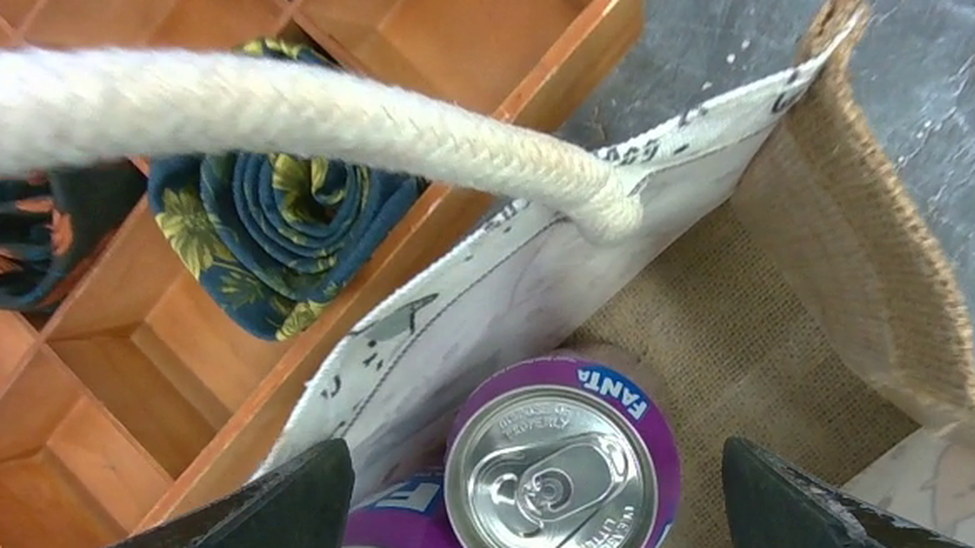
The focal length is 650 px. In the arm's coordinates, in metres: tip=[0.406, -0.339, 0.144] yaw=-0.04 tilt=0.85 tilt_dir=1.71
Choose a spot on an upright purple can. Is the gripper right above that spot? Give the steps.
Upright purple can: at (554, 488)
Going straight down, the gripper lands at: (545, 438)
Error right in the image ≈ 0.003 m
Error up in the image ≈ -0.013 m
Image right, in the arm's axes = (cos(yaw), sin(yaw)) = (cos(-0.04), sin(-0.04)) = (0.999, -0.040)
Image up, in the arm's axes = (-sin(yaw), cos(yaw)) = (0.040, 0.999)
Move = error right × image right + error up × image up = 0.003 × (0.999, -0.040) + (-0.013) × (0.040, 0.999) = (0.002, -0.013) m
New position = tip + move = (0.406, -0.339) + (0.002, -0.013) = (0.408, -0.352) m
Length of the move = √(0.002² + (-0.013)²) = 0.013 m
Lined up (within 0.02 m)? 0.013 < 0.02, so yes
